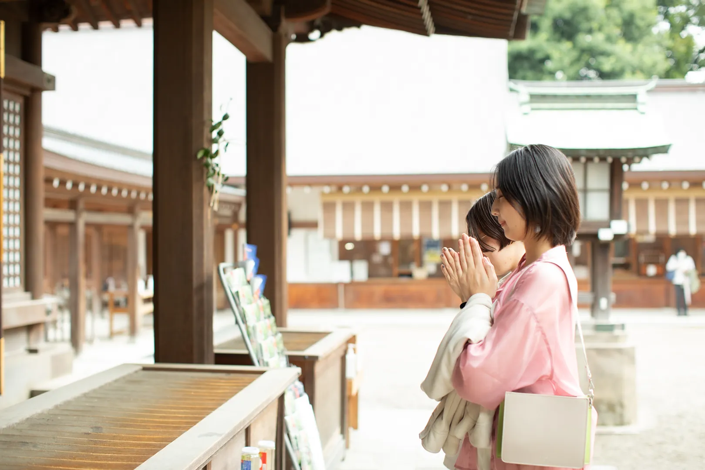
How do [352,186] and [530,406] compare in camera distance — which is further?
[352,186]

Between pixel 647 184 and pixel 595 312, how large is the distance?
785cm

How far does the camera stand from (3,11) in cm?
579

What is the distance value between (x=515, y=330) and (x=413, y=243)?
48.4ft

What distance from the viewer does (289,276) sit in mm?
15812

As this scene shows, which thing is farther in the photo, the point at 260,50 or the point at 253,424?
the point at 260,50

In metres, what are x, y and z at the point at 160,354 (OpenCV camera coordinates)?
(-0.96, 0.60, 3.32)

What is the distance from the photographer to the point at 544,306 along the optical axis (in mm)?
1528

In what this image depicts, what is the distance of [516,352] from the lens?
4.95ft

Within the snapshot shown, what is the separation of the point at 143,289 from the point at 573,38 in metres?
18.6

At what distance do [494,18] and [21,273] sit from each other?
15.7 feet

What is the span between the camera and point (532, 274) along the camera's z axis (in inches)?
61.9

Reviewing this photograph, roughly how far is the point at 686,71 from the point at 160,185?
26250 millimetres

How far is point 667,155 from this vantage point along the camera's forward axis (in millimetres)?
15211

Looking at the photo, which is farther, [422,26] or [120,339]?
[120,339]

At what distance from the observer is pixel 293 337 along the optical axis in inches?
191

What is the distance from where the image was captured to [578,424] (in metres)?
1.53

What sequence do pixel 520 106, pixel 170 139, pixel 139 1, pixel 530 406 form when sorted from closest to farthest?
pixel 530 406
pixel 170 139
pixel 139 1
pixel 520 106

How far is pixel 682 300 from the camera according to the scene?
14.3 m

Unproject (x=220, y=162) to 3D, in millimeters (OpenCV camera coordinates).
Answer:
(-740, -405, 3715)

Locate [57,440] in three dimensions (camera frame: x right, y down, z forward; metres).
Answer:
(-0.94, 0.65, 2.11)

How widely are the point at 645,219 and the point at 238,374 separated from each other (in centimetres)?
1271

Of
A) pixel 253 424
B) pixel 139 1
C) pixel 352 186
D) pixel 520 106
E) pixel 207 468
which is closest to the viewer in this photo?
pixel 207 468
